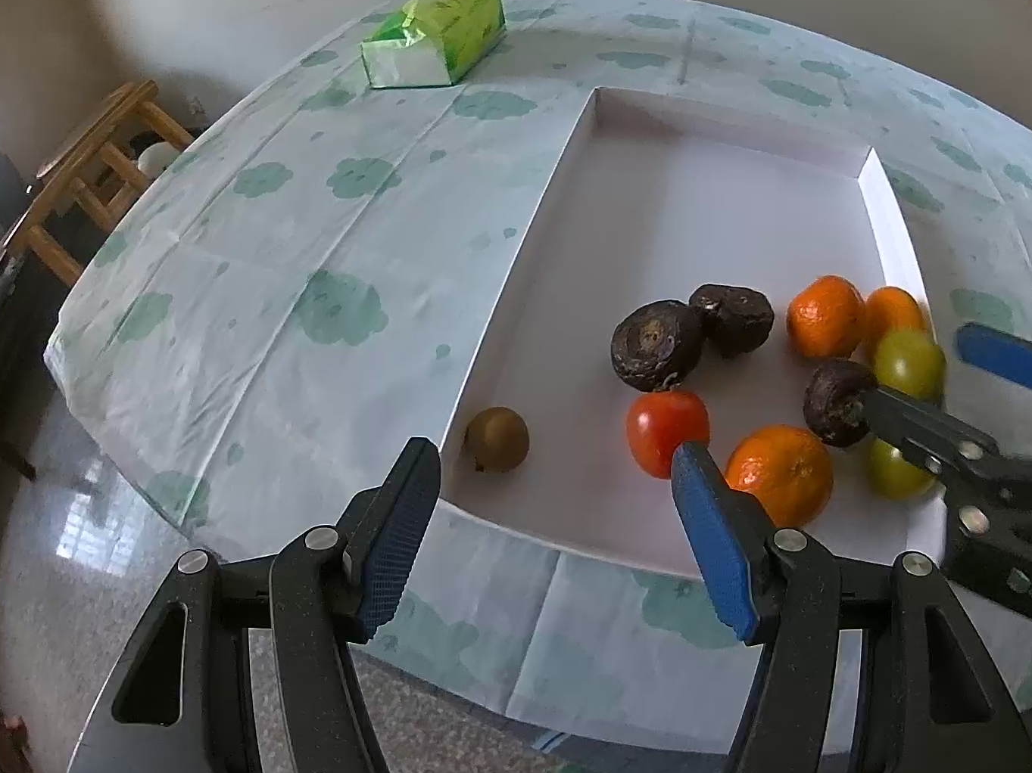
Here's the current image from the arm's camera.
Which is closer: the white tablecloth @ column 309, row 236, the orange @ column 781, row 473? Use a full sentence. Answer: Looking at the white tablecloth @ column 309, row 236 and the orange @ column 781, row 473, the camera sits closer to the orange.
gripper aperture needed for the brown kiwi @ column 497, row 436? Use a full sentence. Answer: The brown kiwi @ column 497, row 436 is roughly 2.6 cm across.
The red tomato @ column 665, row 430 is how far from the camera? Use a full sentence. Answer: Measured from the camera, the red tomato @ column 665, row 430 is 15.9 cm away.
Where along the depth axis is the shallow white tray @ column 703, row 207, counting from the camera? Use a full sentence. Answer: The range from the camera to the shallow white tray @ column 703, row 207 is 26.2 cm.
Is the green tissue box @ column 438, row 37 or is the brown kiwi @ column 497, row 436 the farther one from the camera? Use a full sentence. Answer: Out of the green tissue box @ column 438, row 37 and the brown kiwi @ column 497, row 436, the one further from the camera is the green tissue box.
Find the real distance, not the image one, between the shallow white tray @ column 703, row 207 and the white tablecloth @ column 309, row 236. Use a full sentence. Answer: The shallow white tray @ column 703, row 207 and the white tablecloth @ column 309, row 236 sit about 25.1 cm from each other.
